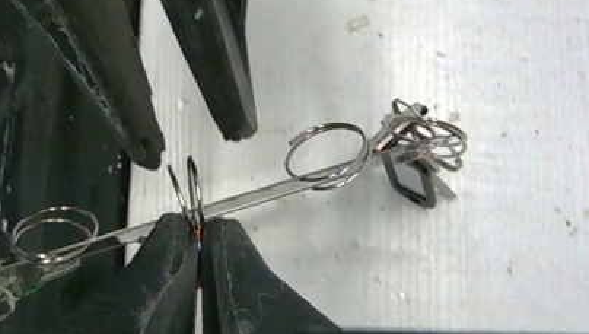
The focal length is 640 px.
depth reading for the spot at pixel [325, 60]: 31 centimetres.
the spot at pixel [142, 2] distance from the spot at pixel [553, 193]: 22 centimetres.
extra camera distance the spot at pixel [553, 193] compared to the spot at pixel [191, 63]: 16 centimetres.
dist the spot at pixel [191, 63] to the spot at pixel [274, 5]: 19 centimetres.
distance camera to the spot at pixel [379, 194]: 30 centimetres.
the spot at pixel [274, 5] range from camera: 31 centimetres.
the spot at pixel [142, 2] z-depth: 32 centimetres.
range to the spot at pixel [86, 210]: 30 centimetres.
